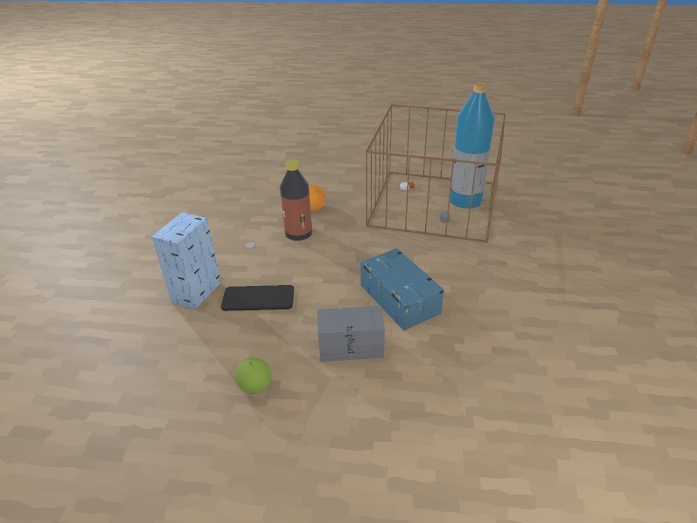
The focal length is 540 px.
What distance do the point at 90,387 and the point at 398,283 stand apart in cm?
59.8

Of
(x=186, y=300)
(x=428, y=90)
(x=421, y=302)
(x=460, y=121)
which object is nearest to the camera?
(x=421, y=302)

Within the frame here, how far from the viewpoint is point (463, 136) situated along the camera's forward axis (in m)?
1.295

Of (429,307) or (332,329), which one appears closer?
(332,329)

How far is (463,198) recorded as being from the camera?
54.59 inches

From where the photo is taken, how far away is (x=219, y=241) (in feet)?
4.301

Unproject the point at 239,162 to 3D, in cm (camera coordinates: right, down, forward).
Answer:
(-33.3, -30.1, 163.8)

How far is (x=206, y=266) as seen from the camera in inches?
43.94

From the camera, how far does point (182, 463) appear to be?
2.746 feet

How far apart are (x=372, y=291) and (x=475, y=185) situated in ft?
1.452

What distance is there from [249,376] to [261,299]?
0.247 m

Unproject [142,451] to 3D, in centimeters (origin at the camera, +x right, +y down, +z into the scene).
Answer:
(-32.7, 30.2, 85.4)

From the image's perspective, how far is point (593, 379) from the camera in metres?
0.949

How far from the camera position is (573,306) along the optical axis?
3.606 ft

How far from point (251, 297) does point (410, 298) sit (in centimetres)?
33.8

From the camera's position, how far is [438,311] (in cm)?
108.1

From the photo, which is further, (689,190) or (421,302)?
(689,190)

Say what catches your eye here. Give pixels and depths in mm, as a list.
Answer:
- bottle (472,148): 1300 mm
- box (187,260): 1053 mm
